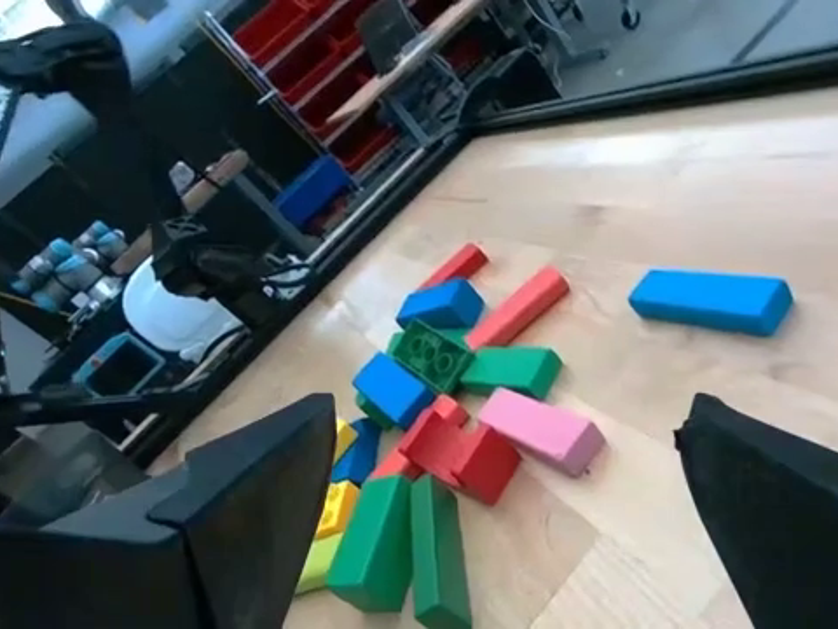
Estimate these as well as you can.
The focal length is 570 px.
[request] In a horizontally flipped copy of this photo, which side would the blue brick located at (447, 304) be on compared with the blue block located at (711, 299), right or left?
a. left b. right
[reply] b.
[request] Poking the blue block located at (711, 299) so it drifts away from the long red block located at (545, 289): left or right side, as the camera sees it?
a. left b. right
[reply] a.
[request] If the camera may only move in a straight line, which of the blue brick located at (447, 304) or the blue block located at (711, 299) is the shorter trip to bump?
a. the blue block b. the blue brick
[reply] a.
[request] Should someone behind the camera, looking the same way, grab the long red block located at (545, 289) with their right or left hand if they want to reach across their body?
a. right b. left
[reply] b.
[request] With only the camera's flash as light, would the blue brick located at (447, 304) receive less flash light than the blue block located at (711, 299)?
a. no b. yes
[reply] b.
